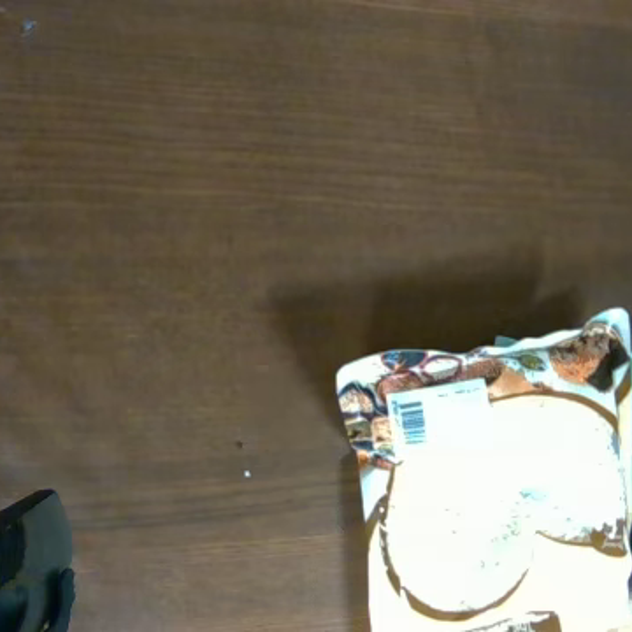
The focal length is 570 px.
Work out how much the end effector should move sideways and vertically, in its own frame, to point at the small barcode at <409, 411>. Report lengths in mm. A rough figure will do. right 28, then down 90
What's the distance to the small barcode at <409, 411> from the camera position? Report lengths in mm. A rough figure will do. 278
